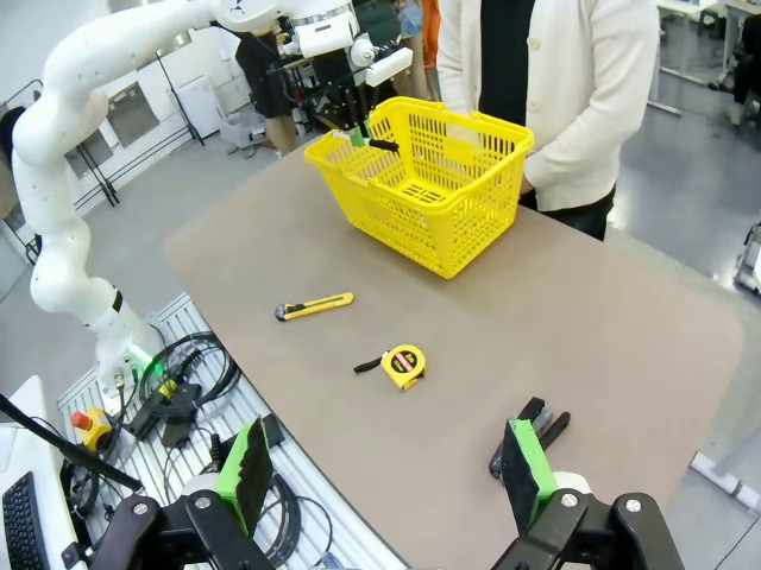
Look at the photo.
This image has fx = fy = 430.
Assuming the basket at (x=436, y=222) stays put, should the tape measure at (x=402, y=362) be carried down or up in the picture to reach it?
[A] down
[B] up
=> [B]
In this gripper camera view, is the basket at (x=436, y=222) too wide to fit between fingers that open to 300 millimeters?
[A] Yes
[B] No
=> [A]
